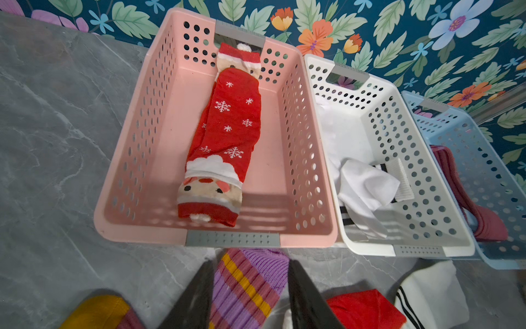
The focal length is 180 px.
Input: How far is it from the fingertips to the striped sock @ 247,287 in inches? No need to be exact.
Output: 5 in
